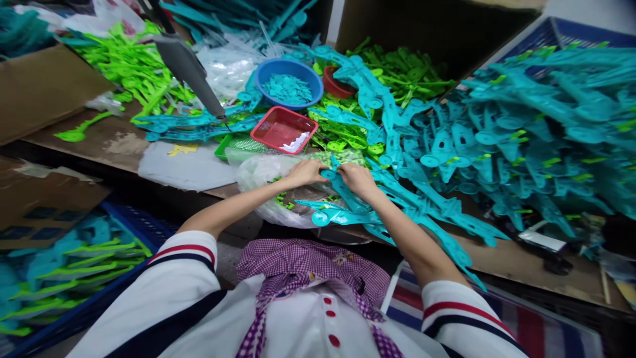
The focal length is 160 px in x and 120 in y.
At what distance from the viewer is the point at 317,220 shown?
1.180ft

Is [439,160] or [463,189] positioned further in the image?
[463,189]

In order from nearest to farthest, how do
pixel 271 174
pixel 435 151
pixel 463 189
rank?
pixel 271 174, pixel 435 151, pixel 463 189

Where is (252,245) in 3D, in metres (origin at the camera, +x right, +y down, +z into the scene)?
(-0.194, 0.282, 0.514)

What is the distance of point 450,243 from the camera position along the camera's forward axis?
397 millimetres

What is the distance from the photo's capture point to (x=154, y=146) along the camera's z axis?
46.0cm

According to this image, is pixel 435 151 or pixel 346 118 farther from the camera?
pixel 346 118

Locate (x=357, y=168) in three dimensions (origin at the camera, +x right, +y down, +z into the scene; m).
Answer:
(0.105, -0.037, 0.354)

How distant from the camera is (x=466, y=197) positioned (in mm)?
503

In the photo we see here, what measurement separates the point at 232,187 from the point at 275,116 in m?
0.310

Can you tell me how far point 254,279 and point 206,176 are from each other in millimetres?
352

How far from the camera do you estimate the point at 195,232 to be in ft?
0.849

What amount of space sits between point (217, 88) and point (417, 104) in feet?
2.241

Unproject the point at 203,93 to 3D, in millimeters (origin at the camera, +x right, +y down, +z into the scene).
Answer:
(-206, -222, 298)

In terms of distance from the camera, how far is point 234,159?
388 mm

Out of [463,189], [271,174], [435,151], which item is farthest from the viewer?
[463,189]

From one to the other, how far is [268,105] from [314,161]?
1.044 feet

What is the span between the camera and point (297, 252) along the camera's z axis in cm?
44.9

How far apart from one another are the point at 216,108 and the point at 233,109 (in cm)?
14.8

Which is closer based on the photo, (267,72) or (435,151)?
(435,151)

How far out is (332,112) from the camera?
441 millimetres

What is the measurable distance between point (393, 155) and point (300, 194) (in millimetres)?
321

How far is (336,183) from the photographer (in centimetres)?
43.2
